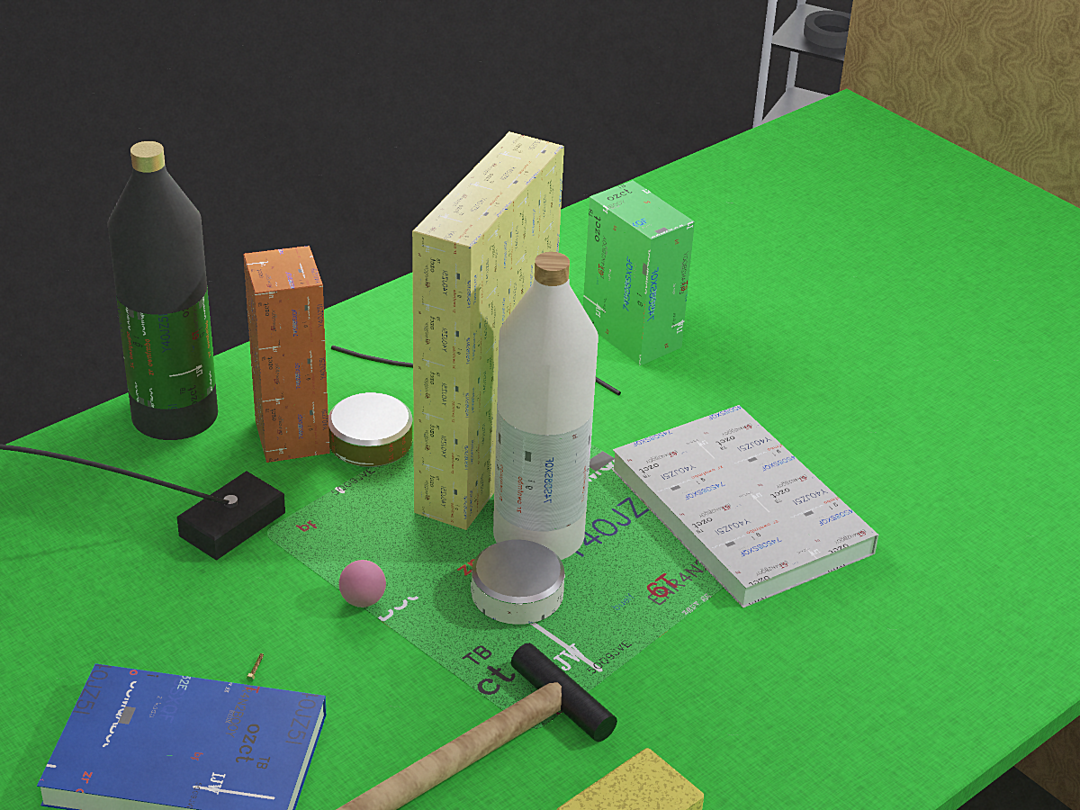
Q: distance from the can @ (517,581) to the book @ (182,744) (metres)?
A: 0.34 meters or so.
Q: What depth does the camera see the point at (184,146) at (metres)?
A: The point at (184,146) sits about 4.15 meters away.
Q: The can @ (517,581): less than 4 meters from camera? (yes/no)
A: Yes.
